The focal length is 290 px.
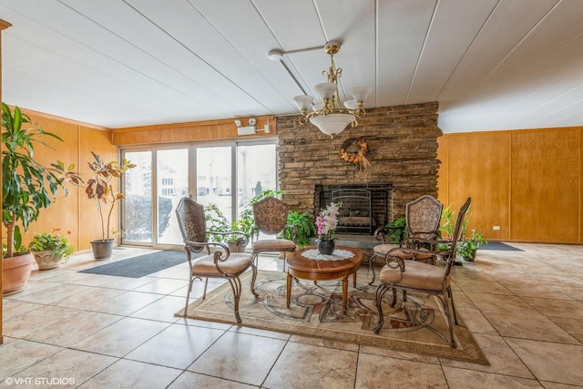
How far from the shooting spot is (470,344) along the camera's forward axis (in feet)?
7.07

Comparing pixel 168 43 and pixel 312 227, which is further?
pixel 312 227

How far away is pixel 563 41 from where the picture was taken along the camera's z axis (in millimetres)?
2521

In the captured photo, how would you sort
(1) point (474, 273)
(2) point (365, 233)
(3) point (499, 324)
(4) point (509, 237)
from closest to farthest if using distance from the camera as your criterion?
(3) point (499, 324) → (1) point (474, 273) → (2) point (365, 233) → (4) point (509, 237)

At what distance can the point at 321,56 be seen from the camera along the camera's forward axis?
111 inches

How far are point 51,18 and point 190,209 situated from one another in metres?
1.93

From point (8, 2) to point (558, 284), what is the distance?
6.03 metres

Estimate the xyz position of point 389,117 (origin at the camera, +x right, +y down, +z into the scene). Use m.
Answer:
(1.53, -1.19, 4.49)

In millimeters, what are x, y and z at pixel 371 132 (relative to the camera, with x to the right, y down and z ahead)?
(1263, -982, 4559)

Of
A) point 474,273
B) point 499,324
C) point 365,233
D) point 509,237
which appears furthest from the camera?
point 509,237

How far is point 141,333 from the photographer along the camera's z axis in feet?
7.75

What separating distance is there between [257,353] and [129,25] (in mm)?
2700

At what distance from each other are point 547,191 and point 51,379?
27.7 ft

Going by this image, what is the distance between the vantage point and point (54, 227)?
16.3 ft

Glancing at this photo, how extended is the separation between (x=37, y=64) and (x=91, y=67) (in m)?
0.50

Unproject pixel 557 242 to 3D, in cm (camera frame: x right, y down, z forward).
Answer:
(577, 105, 625)

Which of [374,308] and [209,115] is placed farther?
[209,115]

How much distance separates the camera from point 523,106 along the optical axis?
4492mm

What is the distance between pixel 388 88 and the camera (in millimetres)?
3713

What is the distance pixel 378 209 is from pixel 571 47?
300 cm

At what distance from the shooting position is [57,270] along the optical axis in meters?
4.30

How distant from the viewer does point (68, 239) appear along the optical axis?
17.0 ft

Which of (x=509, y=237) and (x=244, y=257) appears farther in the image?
(x=509, y=237)
